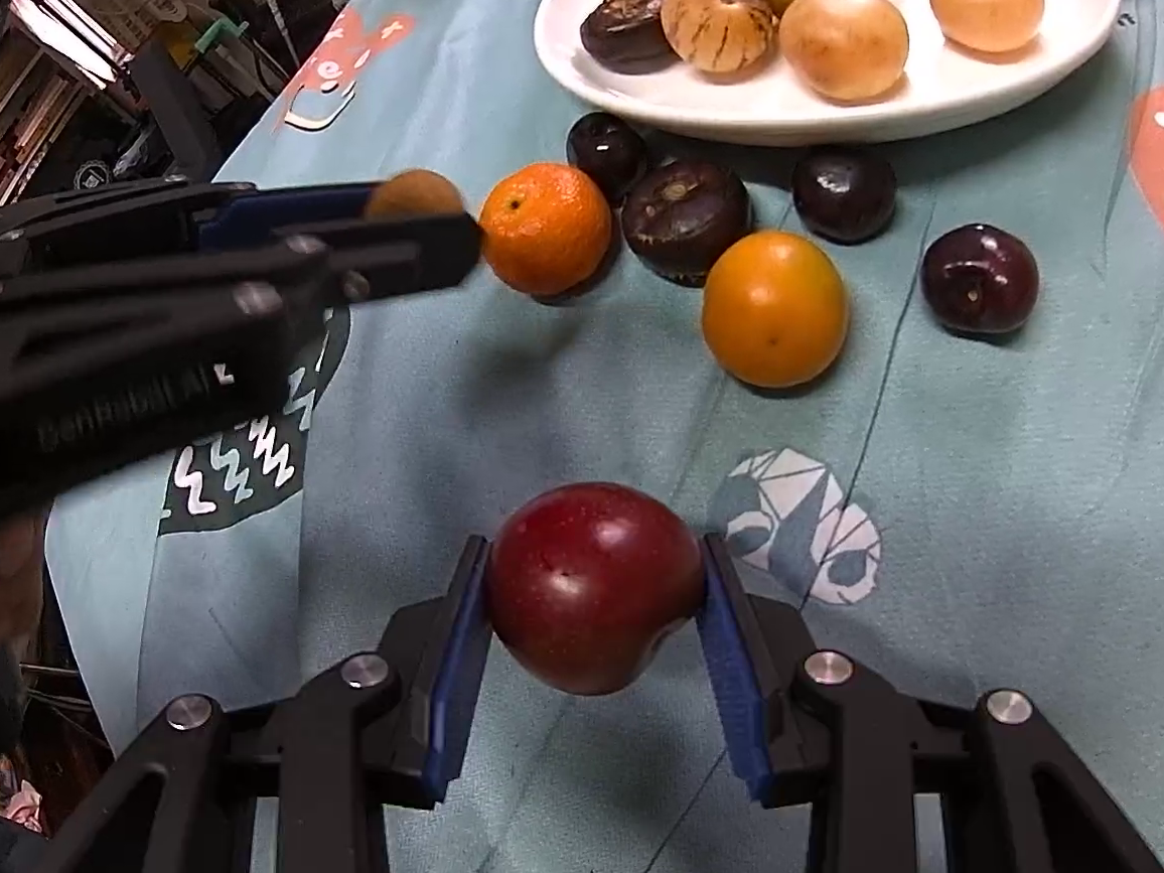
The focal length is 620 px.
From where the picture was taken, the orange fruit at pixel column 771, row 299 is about 14.0 cm away.
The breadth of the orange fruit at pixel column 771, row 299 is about 3.6 cm.
